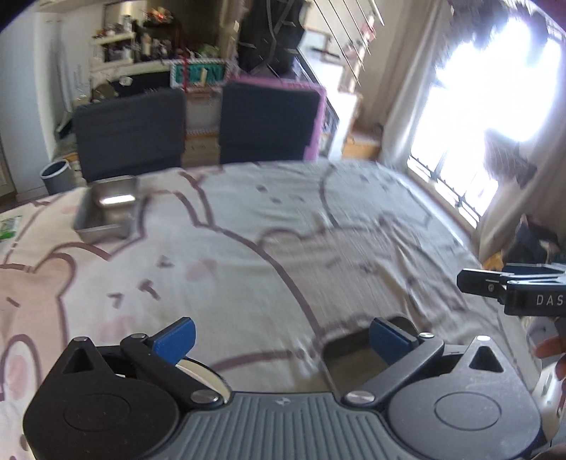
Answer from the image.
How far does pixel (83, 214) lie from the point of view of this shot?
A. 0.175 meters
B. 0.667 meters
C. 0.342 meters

C

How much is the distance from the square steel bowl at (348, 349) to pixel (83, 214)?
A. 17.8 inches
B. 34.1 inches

A

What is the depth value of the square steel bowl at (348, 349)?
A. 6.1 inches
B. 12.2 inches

B

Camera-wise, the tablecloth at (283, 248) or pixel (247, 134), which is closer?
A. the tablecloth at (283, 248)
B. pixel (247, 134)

A

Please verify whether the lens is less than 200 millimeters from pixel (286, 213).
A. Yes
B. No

B

